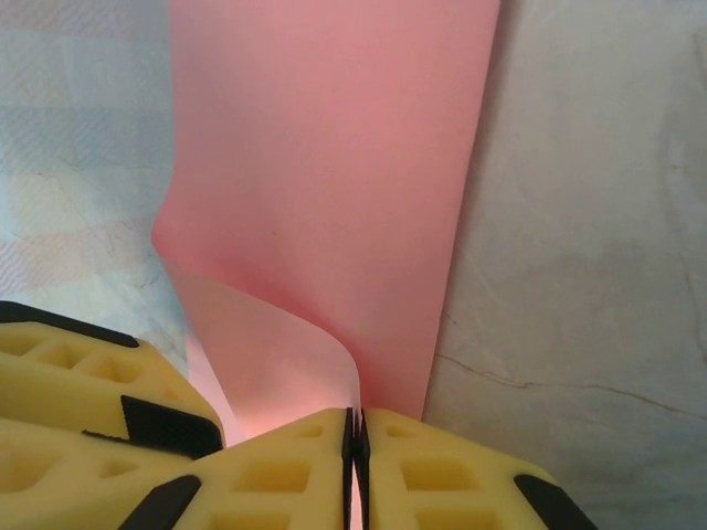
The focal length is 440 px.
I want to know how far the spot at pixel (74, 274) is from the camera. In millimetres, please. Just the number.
227

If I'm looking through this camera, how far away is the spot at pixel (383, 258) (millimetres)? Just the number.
88

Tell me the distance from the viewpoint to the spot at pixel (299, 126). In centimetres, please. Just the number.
9.4

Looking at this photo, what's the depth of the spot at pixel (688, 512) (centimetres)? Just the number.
6.3

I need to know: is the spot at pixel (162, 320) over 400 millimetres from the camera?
no

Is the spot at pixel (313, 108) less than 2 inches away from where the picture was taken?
no

